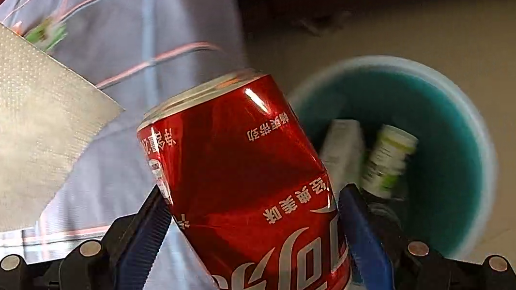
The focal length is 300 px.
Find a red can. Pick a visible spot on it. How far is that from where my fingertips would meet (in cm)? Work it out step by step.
Where the fingertips would meet: pixel (258, 197), depth: about 12.9 cm
Red can: pixel (236, 168), depth: about 9.1 cm
Ahead = object depth - fingertip depth = 9.1 - 12.9 = -3.8 cm
Right of the fingertips: about -0.7 cm
Down from the fingertips: about -2.0 cm
Total distance = sqrt(ahead^2 + right^2 + down^2) = sqrt((-3.8)^2 + (-0.7)^2 + (-2.0)^2) = 4.4 cm
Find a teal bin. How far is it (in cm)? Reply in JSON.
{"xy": [452, 168], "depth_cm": 28.3}
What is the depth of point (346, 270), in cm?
10.0
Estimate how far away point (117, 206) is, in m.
0.22
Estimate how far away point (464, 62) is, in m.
0.67
